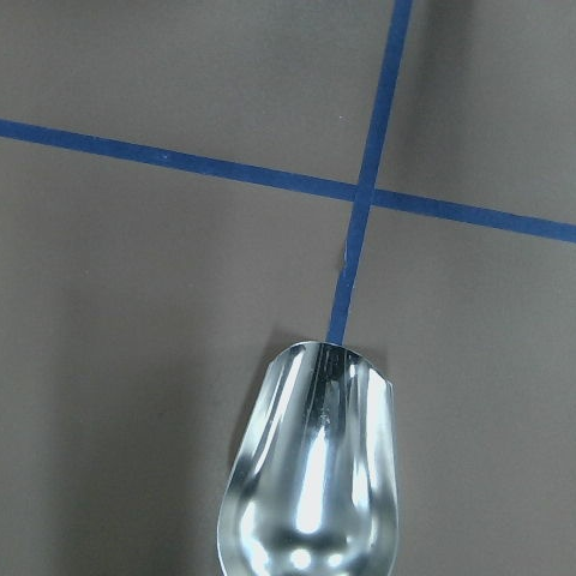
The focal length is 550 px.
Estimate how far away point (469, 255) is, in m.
0.32
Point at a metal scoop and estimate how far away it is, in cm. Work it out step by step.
Location: (315, 479)
Endpoints: (235, 459), (395, 459)
Size in the image = 395 − 235 = 160 px
True size ≈ 9.1 cm
Distance from the camera = focal length × true size / size in the image = 550 × 9.1 / 160 = 31.3 cm
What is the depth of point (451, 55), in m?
0.32
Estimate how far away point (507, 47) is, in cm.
31.7
